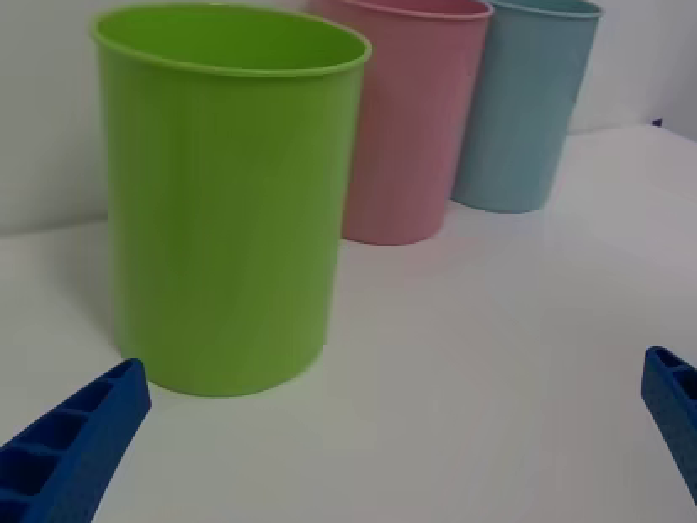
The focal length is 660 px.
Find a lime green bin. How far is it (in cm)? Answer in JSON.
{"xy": [228, 162], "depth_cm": 35.5}
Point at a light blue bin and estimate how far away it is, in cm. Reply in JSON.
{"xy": [534, 61], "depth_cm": 65.5}
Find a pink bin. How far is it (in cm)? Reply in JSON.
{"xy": [420, 79], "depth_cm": 57.1}
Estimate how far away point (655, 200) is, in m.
0.825
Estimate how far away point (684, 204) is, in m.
0.832
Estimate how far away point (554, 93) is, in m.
0.681
